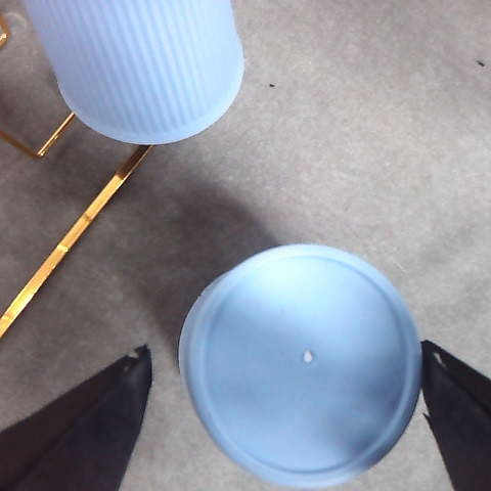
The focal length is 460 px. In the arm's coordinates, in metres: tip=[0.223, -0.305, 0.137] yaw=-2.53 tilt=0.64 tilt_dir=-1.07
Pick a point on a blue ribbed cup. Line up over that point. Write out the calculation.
Blue ribbed cup: pixel (149, 71)
Spot straight below the gripper: (289, 357)
Offset right in the picture ≈ -0.049 m
Offset up in the picture ≈ 0.105 m
Picture right, in the arm's axes = (cos(yaw), sin(yaw)) = (cos(-2.53), sin(-2.53)) = (-0.819, -0.574)
Picture up, in the arm's axes = (-sin(yaw), cos(yaw)) = (0.574, -0.819)
Move = offset right × picture right + offset up × picture up = -0.049 × (-0.819, -0.574) + 0.105 × (0.574, -0.819) = (0.100, -0.058) m
Target = tip + move = (0.223, -0.305) + (0.100, -0.058) = (0.323, -0.363) m
Length of the move = √(0.100² + (-0.058)²) = 0.116 m
Lined up to begin with (within 0.02 m)? 0.116 ≥ 0.02, so no
